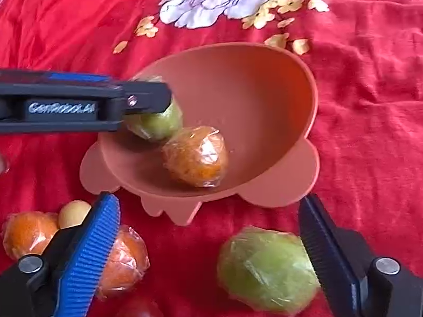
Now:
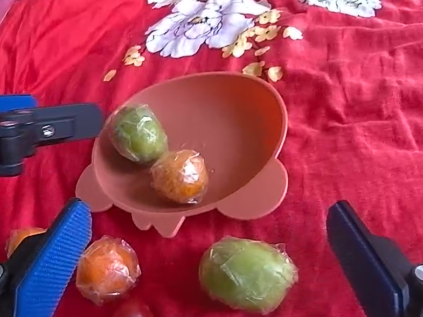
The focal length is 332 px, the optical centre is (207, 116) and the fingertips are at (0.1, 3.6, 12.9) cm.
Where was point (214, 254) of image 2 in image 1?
[236, 248]
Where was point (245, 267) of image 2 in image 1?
[271, 265]
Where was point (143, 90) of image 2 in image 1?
[156, 62]
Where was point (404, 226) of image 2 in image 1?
out of view
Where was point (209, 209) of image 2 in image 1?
[230, 194]
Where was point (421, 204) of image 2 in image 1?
out of view
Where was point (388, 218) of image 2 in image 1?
out of view
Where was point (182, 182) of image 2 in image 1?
[199, 162]
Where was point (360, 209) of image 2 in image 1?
[397, 197]
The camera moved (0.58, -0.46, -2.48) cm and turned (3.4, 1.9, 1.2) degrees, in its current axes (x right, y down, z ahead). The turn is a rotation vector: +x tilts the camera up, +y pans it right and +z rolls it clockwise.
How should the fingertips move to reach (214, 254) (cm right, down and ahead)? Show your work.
Match in image 1: (236, 248)
Lens distortion: too large to triangulate
Estimated depth ≈ 15.9 cm
Right of the camera ≈ 0.4 cm
Down from the camera ≈ 7.1 cm
From the fingertips = (right, down, depth) - fingertips = (0.4, 7.1, 15.9) - (0.1, 3.6, 12.9) = (0.3, 3.5, 3.0) cm
Would closing now pinch that exact spot? no
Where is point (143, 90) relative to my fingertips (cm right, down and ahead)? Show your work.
Match in image 1: (156, 62)
Lens distortion: small
With the camera's turn undone = (156, 62) rotated by (-3.4, -1.9, -1.2) degrees = (144, 83)
Parallax in y = 83 - 90 = -7 px, too small to triangulate
Estimated depth ≈ 29.4 cm
Right of the camera = (x - centre x) · depth / focal length = (143 - 207) · 29.4 / 332 = -5.7 cm
Down from the camera = (y - centre y) · depth / focal length = (90 - 116) · 29.4 / 332 = -2.3 cm
From the fingertips = (right, down, depth) - fingertips = (-5.7, -2.3, 29.4) - (0.1, 3.6, 12.9) = (-5.8, -5.9, 16.5) cm
Would closing now pinch that exact spot? no
